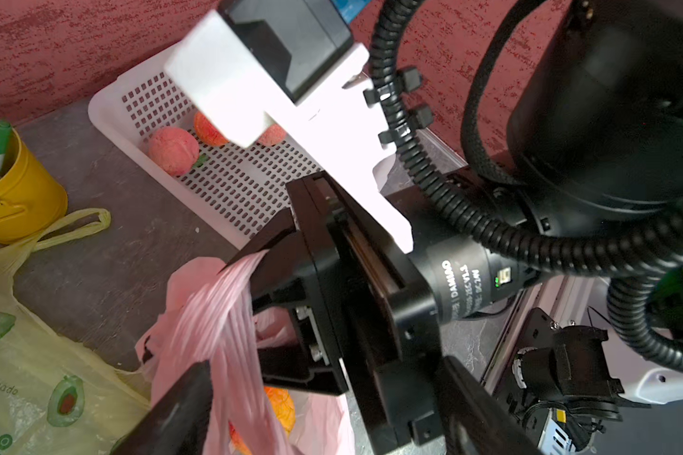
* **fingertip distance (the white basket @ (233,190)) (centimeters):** 42.8
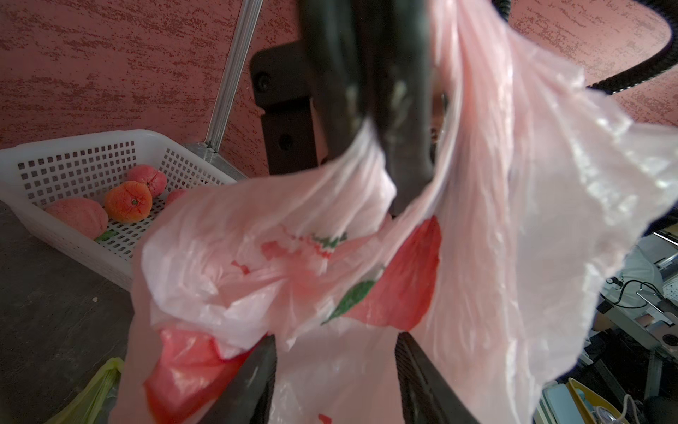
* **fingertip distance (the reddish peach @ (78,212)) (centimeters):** 43.0
